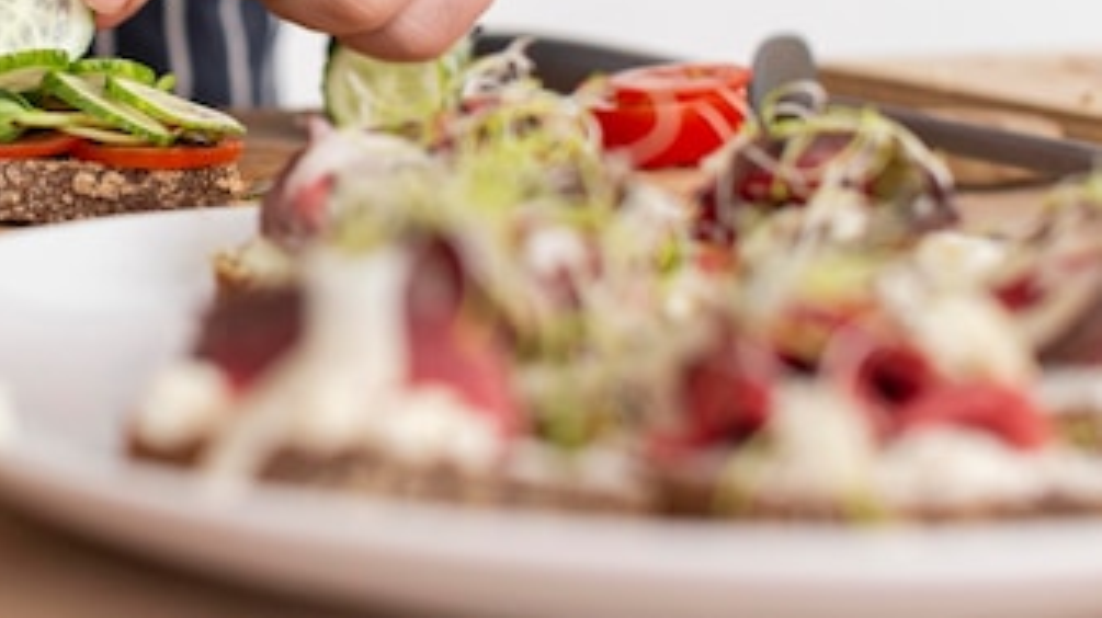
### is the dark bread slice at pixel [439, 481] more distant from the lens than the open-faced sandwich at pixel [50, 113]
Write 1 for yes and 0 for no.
0

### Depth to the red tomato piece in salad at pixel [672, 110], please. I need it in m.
Approximately 1.244 m.

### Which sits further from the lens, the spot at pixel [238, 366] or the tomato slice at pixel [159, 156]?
The tomato slice at pixel [159, 156].

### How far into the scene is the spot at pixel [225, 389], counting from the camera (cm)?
Approximately 78.6 cm.

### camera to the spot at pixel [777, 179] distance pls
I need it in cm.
Approximately 100.3 cm.

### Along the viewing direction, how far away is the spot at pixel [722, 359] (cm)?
Approximately 78.9 cm.

